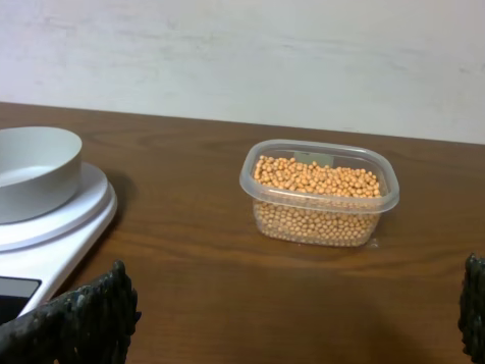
Input: Would you need to subtract from the bowl near x=25, y=158's x-coordinate to reach the centre's x?
Output: no
Input: Would a gripper entering from the left border of the photo reach the scale near x=25, y=253 sooner than one entering from the right border?
Output: yes
